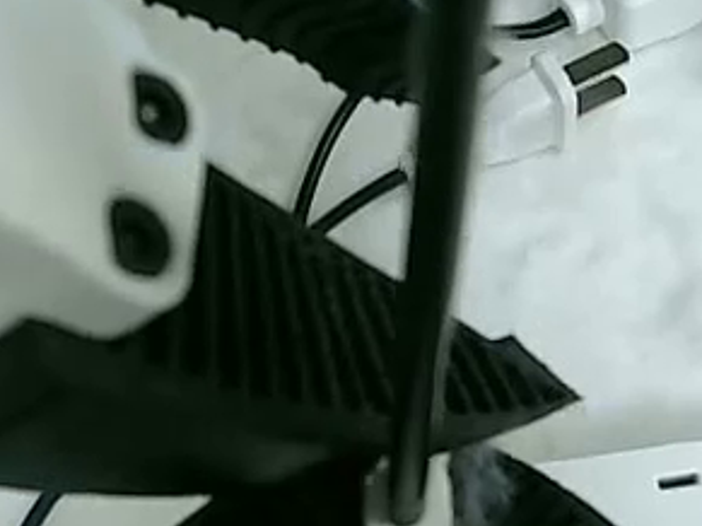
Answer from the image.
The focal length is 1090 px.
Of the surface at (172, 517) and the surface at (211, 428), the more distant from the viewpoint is the surface at (172, 517).
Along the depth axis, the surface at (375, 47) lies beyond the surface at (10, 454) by 4.4 centimeters.
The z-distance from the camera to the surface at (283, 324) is 9.4 centimeters.
